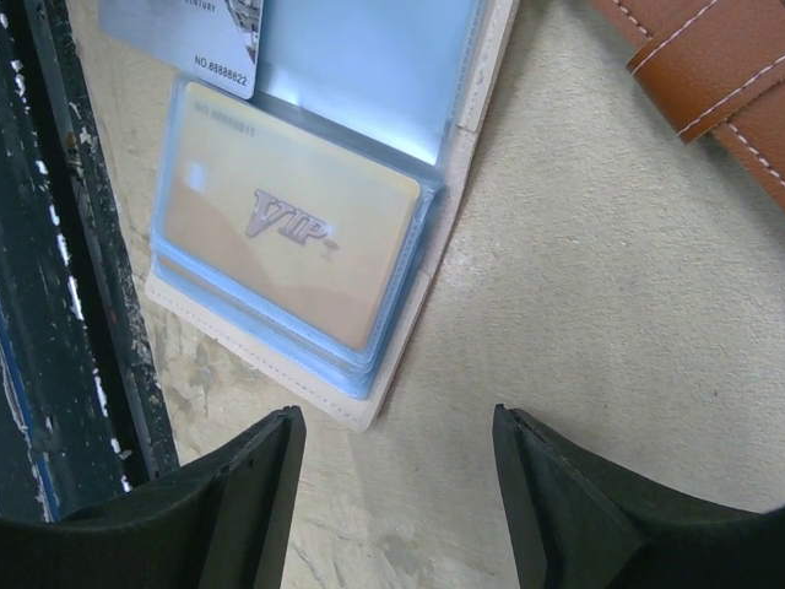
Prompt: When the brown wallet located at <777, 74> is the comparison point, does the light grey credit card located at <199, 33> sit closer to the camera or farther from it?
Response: farther

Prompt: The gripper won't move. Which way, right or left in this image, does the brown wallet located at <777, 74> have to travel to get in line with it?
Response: left

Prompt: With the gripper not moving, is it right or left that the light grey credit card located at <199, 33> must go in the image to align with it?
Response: right

